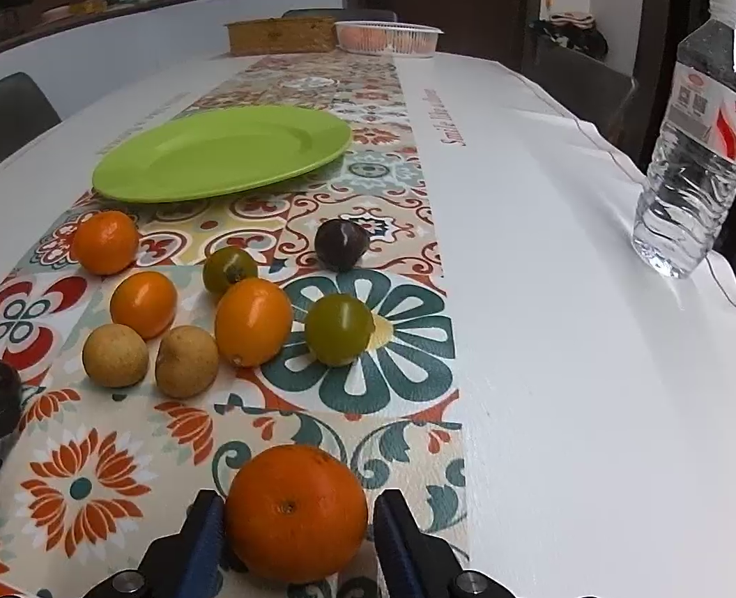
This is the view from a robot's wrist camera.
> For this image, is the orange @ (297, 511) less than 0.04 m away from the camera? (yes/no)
no
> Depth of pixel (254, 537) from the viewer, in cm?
The depth is 9.6 cm.
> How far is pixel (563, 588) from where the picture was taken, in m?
About 0.110 m.
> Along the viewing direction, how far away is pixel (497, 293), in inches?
Somewhere near 8.8 in.
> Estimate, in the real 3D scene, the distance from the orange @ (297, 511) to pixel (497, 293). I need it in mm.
They're about 164 mm apart.
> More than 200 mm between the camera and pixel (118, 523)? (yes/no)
no
